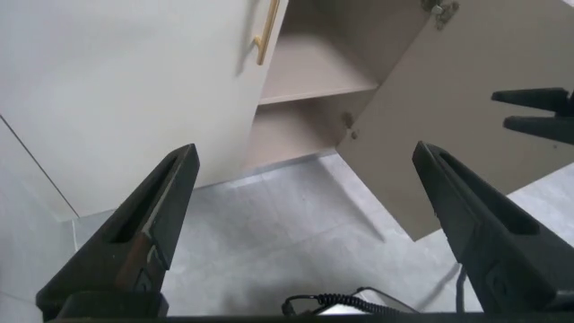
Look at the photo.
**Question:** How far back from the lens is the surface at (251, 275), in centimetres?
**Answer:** 84.4

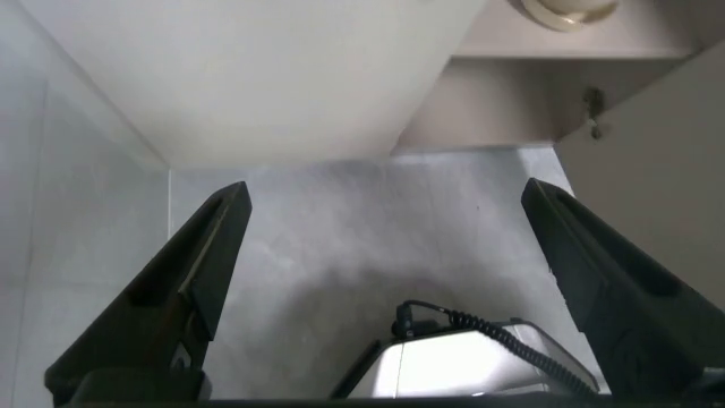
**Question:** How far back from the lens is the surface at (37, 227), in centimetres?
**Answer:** 34.9

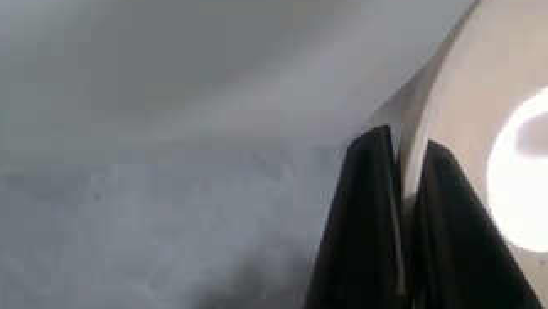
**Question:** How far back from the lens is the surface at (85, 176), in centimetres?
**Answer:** 72.4

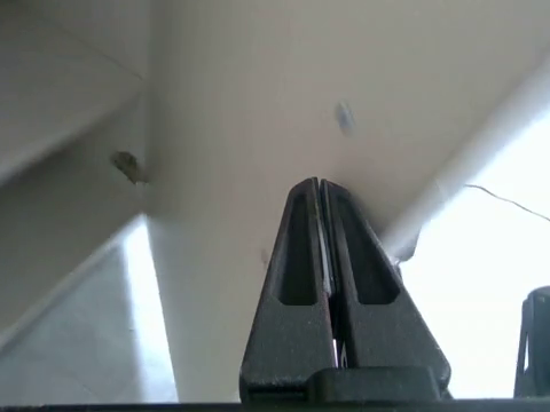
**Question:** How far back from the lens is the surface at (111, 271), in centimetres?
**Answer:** 76.2

